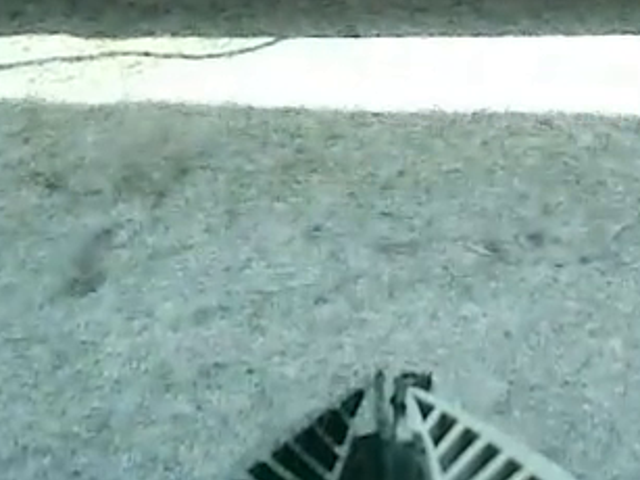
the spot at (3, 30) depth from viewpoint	37.0 cm
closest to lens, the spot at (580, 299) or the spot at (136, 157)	the spot at (580, 299)
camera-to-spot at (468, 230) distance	28.5 cm
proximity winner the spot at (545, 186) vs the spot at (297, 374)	the spot at (297, 374)
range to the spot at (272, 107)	33.2 cm
